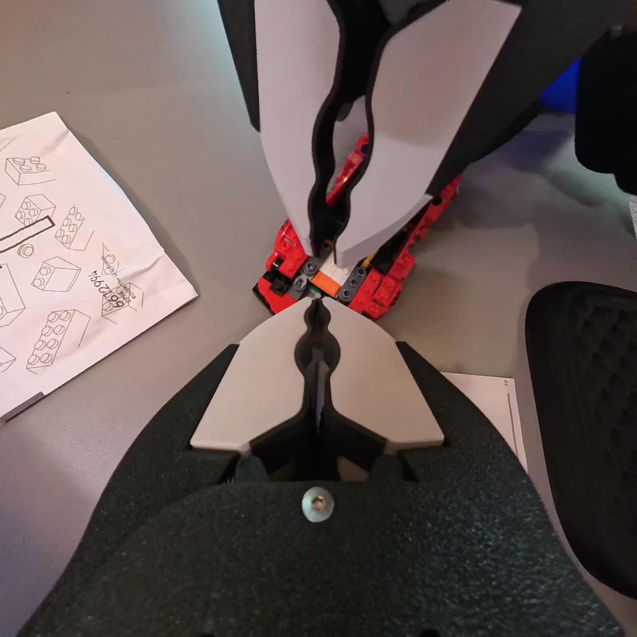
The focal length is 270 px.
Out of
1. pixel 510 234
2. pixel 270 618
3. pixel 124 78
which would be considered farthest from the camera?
pixel 510 234

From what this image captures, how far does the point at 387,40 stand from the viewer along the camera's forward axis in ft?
0.21

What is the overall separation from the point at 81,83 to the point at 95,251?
11.8cm

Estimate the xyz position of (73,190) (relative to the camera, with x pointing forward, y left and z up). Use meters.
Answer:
(0.138, 0.127, 0.066)

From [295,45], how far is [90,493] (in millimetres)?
178

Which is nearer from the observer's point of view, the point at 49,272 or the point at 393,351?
the point at 393,351

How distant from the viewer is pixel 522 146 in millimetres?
241

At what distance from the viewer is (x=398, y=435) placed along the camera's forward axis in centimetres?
6.5

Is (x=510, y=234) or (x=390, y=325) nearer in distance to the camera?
(x=390, y=325)

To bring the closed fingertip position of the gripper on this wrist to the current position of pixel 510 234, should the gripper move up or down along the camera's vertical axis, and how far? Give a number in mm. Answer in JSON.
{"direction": "up", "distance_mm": 56}

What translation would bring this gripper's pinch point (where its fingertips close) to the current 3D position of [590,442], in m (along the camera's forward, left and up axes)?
(0.008, -0.155, -0.079)

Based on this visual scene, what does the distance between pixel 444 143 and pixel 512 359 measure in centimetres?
15.7

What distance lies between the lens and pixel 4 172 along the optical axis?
134 mm

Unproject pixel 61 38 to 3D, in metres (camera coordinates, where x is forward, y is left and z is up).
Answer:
(0.168, 0.161, 0.175)

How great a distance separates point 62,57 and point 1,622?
282 millimetres

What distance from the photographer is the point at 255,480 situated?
57 mm

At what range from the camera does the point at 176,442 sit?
0.213 ft

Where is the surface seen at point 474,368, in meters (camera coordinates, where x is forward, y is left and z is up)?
(0.169, -0.098, -0.031)

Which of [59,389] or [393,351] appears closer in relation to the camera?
[393,351]

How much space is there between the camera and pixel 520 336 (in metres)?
0.18

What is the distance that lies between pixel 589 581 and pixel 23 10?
476 millimetres

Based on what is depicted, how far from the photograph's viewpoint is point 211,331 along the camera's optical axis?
141 millimetres

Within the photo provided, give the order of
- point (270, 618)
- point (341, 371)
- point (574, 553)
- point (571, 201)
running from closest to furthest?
point (270, 618) → point (341, 371) → point (574, 553) → point (571, 201)

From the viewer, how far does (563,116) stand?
268 millimetres

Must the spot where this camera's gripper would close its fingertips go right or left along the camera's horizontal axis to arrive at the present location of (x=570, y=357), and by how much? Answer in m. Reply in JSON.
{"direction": "right", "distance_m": 0.156}

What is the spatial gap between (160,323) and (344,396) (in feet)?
0.36

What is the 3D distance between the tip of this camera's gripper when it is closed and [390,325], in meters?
0.05
